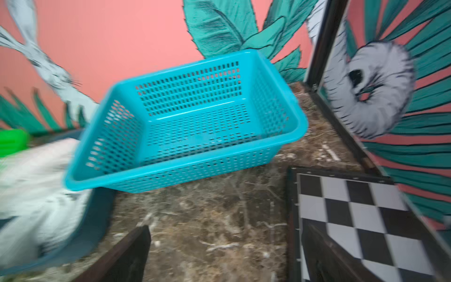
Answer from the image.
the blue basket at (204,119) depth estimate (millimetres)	402
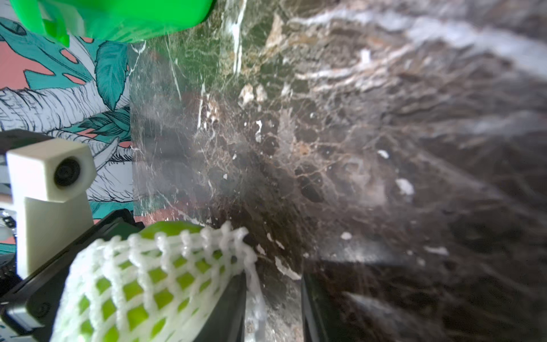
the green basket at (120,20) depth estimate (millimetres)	143
